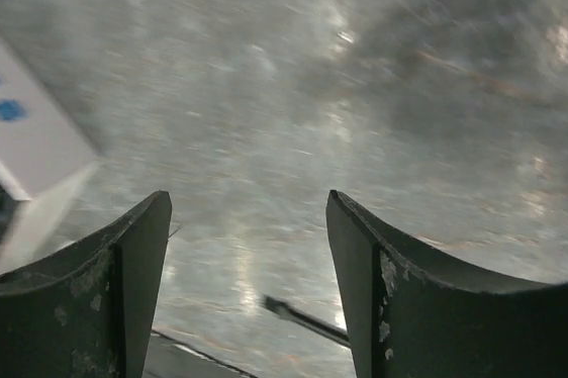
end effector tip to the white box located at (11, 160) distance - 0.174 metres.
